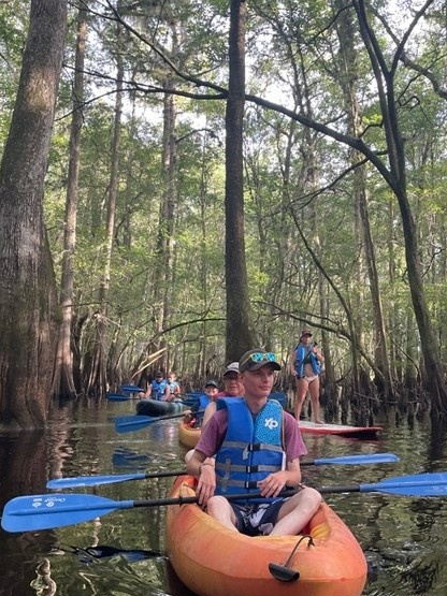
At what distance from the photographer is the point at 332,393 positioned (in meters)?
13.4

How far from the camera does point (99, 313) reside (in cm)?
1810

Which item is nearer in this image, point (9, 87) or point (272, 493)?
point (272, 493)

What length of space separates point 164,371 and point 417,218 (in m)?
9.52

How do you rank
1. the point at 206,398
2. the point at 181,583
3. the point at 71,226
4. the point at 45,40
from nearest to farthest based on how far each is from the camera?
the point at 181,583 < the point at 45,40 < the point at 206,398 < the point at 71,226

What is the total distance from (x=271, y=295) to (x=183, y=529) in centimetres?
1622

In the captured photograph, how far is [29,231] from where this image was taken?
8000 millimetres

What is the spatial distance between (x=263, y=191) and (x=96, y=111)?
6.53 meters

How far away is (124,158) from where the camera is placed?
2399 centimetres

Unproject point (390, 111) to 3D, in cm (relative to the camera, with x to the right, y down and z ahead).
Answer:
(231, -259, 904)

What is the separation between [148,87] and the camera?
1092 centimetres

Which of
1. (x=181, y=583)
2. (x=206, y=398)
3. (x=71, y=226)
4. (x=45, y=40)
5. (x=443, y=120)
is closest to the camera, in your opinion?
(x=181, y=583)

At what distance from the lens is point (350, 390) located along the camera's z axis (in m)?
13.9

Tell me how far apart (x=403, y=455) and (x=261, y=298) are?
13821 millimetres

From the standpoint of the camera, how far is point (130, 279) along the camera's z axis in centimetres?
2112

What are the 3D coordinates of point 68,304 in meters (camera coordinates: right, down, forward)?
(-3.53, 0.14, 15.41)

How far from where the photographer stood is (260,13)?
38.8ft

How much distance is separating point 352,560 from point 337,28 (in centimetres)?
1248

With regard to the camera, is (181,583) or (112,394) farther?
(112,394)

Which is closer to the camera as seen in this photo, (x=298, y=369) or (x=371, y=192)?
(x=298, y=369)

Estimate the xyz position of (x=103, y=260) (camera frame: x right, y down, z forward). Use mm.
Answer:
(-3285, -1044, 18535)

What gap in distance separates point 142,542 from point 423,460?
3.65 meters

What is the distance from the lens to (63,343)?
52.2ft
